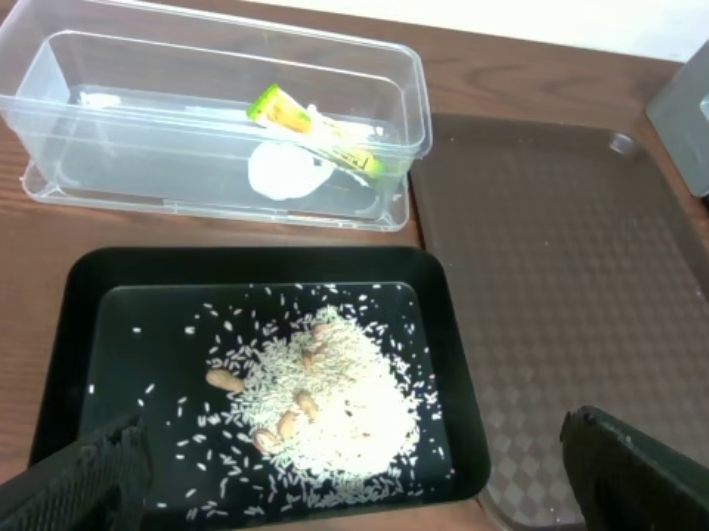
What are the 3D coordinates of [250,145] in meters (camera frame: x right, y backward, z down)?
(-0.075, -0.345, -0.087)

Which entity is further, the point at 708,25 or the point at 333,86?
the point at 708,25

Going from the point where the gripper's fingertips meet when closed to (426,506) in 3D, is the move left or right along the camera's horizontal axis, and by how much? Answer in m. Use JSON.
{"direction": "right", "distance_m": 0.048}

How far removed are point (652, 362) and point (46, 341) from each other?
0.48 m

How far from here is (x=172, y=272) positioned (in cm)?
36.2

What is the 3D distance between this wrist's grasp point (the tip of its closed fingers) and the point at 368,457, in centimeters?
25.4

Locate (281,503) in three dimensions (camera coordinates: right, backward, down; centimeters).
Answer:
(-4.7, -30.5, 15.3)

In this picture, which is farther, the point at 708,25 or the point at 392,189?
the point at 708,25

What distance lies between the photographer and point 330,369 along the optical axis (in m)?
0.35

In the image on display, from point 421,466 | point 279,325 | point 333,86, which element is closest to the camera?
point 421,466

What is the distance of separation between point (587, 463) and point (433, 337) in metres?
0.30

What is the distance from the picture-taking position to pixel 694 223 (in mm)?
524

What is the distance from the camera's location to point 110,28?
404 mm

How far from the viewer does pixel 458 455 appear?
1.115 feet

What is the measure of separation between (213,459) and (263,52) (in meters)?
0.34

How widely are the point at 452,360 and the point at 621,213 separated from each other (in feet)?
0.93

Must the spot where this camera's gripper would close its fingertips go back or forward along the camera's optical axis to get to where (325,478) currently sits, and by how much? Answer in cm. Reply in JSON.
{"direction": "forward", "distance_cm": 22.2}

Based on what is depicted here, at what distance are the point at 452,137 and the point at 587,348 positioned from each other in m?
0.26

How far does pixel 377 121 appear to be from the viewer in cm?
47.4

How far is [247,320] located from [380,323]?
10.4 cm

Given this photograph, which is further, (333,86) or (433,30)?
(433,30)

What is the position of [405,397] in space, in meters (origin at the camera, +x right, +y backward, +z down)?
(0.038, -0.357, 0.098)

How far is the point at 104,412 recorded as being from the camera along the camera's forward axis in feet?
1.03

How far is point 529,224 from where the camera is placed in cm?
47.4

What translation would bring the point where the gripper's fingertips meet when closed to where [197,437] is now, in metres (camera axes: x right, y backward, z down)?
(-0.103, -0.220, 0.080)

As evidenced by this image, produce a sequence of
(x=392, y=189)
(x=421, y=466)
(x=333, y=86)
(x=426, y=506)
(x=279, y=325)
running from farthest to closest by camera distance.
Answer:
(x=333, y=86) > (x=392, y=189) > (x=279, y=325) > (x=421, y=466) > (x=426, y=506)

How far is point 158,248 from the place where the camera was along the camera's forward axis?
344 mm
